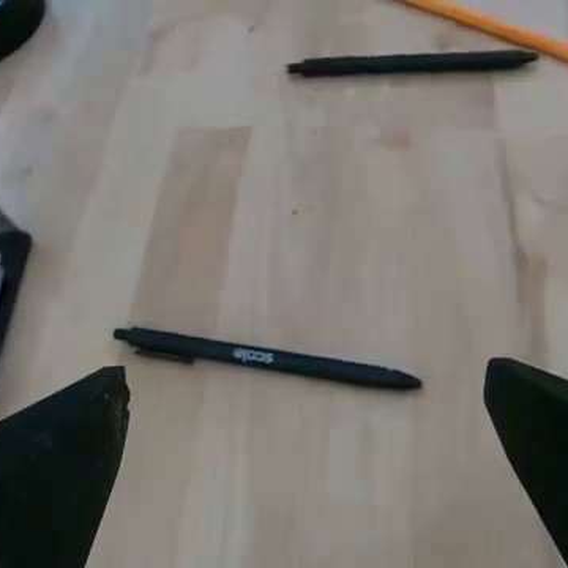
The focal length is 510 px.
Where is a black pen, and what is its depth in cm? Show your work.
Pixel: (156, 344)
Edges: (115, 337), (420, 386)
Size in pixels = sqrt((420 - 115)^2 + (386 - 337)^2) = 309 px
Physical size ≈ 14.5 cm
Depth = focal length * physical size / size in pixels = 510 * 14.5 / 309 = 23.9 cm
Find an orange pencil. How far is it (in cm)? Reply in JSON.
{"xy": [532, 40], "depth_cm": 29.8}
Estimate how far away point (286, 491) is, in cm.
21.0
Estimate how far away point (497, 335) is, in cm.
22.4
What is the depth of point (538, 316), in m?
0.225
